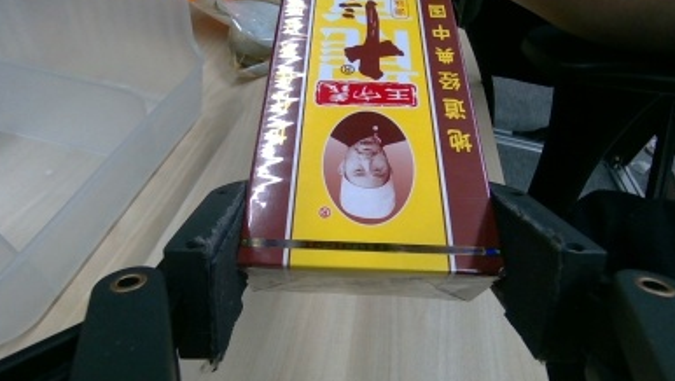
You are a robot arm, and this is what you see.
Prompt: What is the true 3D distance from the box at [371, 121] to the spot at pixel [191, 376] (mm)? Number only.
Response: 155

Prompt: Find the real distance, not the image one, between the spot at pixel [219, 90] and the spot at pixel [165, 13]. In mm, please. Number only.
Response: 80

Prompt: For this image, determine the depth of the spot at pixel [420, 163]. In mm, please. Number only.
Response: 93

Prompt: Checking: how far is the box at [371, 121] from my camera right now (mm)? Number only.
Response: 98

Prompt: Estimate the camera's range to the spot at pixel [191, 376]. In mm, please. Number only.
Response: 180

